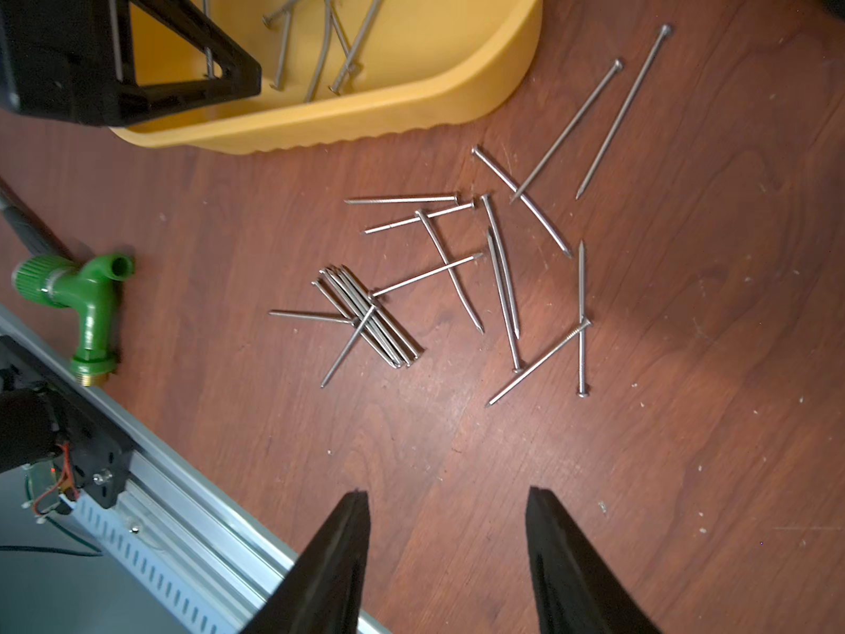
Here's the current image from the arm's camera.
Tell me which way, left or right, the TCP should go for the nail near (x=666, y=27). Right
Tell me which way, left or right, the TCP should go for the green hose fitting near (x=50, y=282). Left
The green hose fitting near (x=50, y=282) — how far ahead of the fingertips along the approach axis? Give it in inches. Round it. About 8 inches
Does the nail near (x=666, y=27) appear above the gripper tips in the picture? Yes
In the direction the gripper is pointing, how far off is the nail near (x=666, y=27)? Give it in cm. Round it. About 13 centimeters
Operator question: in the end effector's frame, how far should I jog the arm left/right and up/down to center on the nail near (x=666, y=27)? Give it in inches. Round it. Right 4 inches / up 5 inches
